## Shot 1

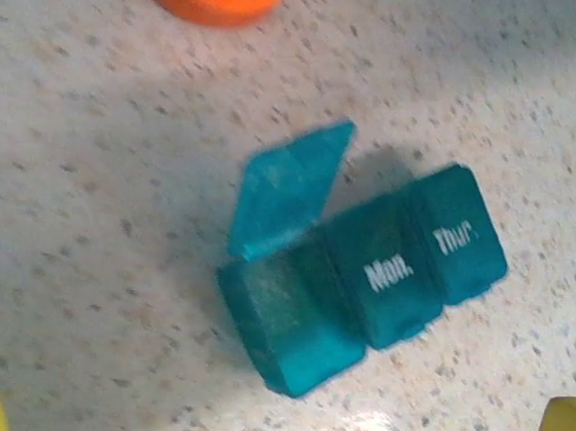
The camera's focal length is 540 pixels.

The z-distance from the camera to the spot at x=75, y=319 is 5.4 inches.
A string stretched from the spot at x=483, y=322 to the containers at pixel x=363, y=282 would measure 2.8 inches.
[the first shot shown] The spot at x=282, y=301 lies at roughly 5.5 inches from the camera.
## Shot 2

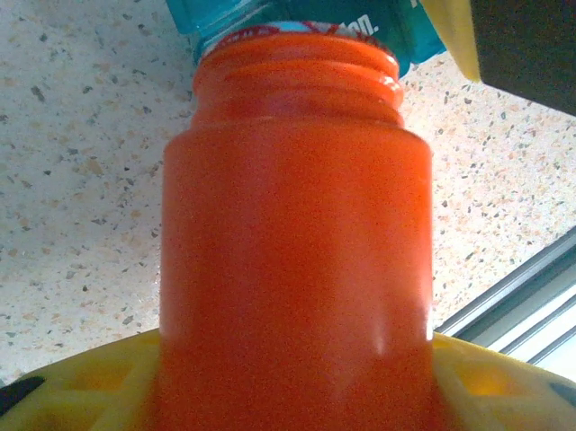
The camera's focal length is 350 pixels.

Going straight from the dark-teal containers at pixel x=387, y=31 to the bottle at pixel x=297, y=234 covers 3.2 inches.
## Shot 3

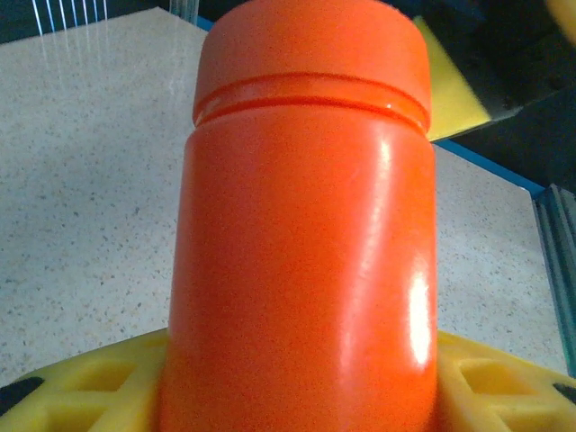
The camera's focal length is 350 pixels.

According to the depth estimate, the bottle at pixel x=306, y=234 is 2.2 inches from the camera.
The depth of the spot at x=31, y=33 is 17.3 inches.
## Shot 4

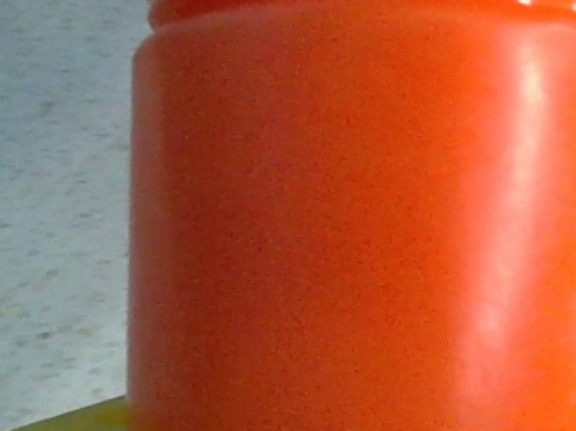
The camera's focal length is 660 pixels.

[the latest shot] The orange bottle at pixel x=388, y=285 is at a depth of 2.0 inches.
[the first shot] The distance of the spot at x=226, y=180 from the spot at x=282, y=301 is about 1.7 inches.
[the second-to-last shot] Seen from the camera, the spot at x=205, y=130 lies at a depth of 2.6 inches.
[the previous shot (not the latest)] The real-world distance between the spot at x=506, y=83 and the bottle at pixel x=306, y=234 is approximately 6.2 inches.
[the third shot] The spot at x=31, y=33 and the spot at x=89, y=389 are 21.4 inches apart.
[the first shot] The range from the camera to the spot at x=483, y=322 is 7.7 inches.
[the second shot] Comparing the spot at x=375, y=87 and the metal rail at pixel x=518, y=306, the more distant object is the metal rail at pixel x=518, y=306.
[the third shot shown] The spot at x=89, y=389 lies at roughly 2.5 inches from the camera.
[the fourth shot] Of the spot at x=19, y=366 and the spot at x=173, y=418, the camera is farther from the spot at x=19, y=366.
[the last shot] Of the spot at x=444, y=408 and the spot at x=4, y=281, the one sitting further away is the spot at x=4, y=281.
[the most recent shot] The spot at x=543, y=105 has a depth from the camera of 2.0 inches.
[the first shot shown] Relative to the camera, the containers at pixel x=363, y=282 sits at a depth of 5.9 inches.
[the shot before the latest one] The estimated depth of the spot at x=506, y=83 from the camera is 6.3 inches.
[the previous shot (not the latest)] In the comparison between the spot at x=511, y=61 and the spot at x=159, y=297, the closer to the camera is the spot at x=511, y=61.
